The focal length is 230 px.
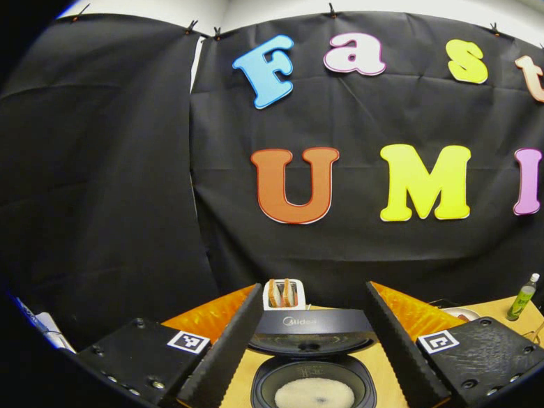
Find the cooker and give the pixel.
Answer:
[313, 390]

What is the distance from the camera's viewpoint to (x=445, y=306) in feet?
1.955

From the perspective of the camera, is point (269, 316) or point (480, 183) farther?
point (480, 183)

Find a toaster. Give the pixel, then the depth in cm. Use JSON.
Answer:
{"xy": [282, 295], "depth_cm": 57.6}

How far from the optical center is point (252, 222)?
0.818m

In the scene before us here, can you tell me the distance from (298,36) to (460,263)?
120.9 cm

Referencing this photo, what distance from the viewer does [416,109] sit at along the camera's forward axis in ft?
1.817

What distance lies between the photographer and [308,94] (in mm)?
698

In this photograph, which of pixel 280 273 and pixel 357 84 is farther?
pixel 280 273

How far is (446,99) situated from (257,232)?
872 mm

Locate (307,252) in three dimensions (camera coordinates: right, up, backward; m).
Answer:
(0.117, -0.191, -0.750)

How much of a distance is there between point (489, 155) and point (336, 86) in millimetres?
632

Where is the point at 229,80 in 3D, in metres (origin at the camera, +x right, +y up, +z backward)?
(-0.205, 0.569, -0.785)

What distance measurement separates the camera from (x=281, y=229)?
78.6cm

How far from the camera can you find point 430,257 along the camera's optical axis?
0.594 metres

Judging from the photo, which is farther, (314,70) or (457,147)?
(314,70)

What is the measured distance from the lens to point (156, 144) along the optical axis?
0.722m

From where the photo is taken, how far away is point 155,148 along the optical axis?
720mm

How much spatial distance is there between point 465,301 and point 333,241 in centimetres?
66.2
